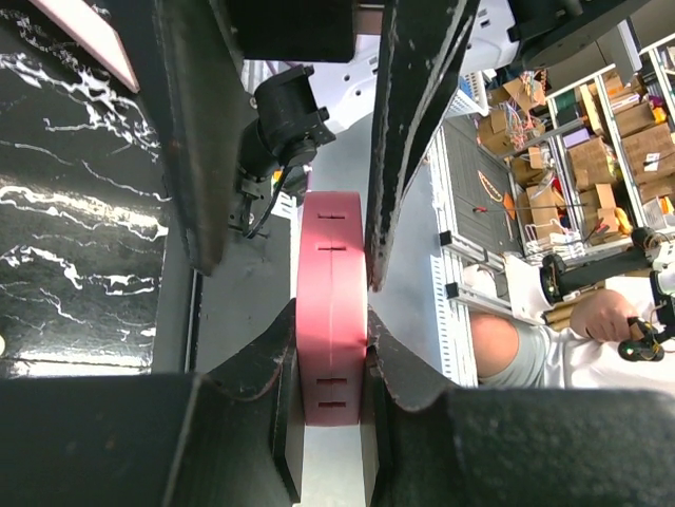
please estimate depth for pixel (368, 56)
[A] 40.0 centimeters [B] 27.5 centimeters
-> [A] 40.0 centimeters
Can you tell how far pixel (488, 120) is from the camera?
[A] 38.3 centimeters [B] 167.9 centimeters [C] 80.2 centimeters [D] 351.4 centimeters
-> [D] 351.4 centimeters
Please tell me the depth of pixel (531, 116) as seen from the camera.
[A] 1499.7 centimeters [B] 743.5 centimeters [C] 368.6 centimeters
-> [C] 368.6 centimeters
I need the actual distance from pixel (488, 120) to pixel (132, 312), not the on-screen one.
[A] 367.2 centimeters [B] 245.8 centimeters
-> [A] 367.2 centimeters
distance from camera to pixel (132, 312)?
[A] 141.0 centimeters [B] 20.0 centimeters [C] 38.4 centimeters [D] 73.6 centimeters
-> [C] 38.4 centimeters
